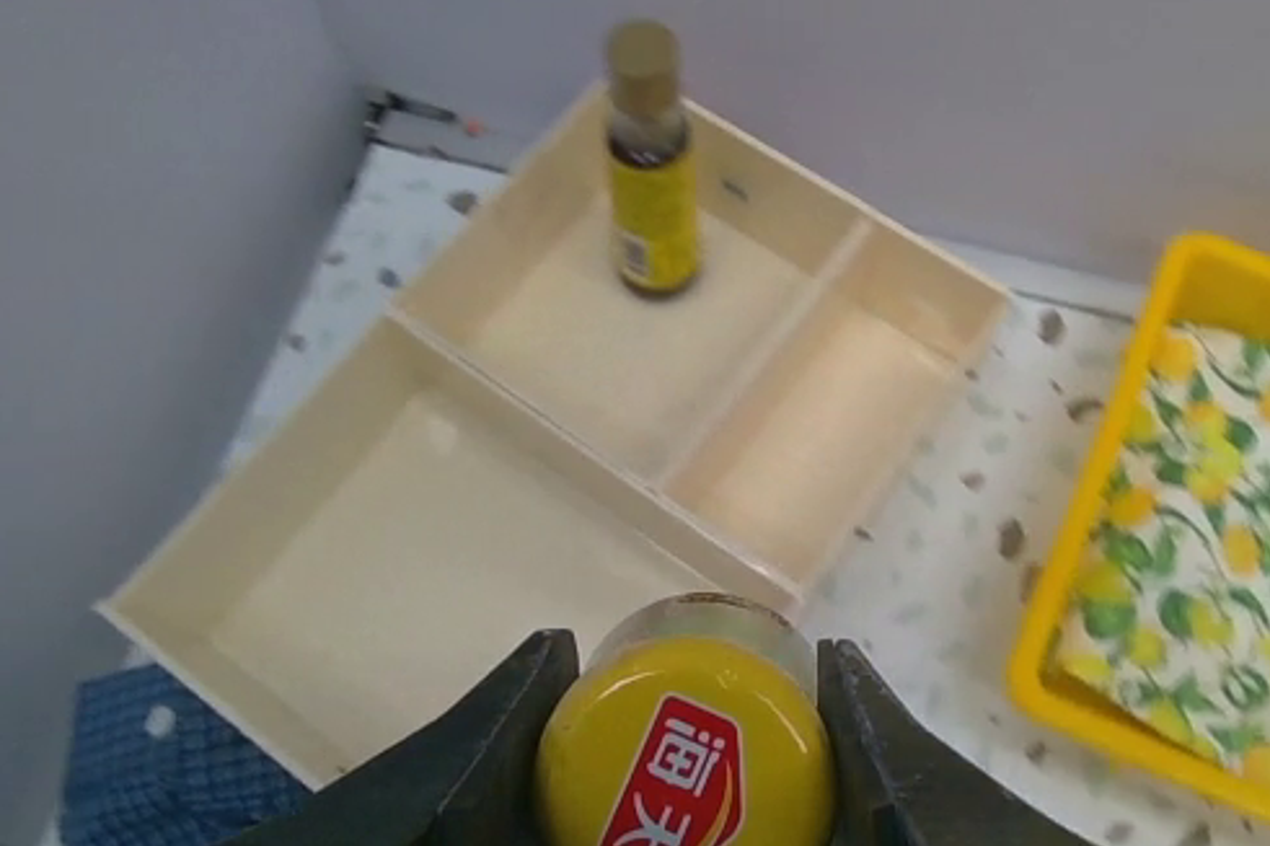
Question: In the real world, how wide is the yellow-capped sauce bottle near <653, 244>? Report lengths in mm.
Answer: about 35 mm

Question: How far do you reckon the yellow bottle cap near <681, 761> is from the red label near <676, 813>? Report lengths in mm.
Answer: about 5 mm

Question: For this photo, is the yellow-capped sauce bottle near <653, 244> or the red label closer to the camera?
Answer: the red label

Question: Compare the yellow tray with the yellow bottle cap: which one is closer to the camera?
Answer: the yellow bottle cap

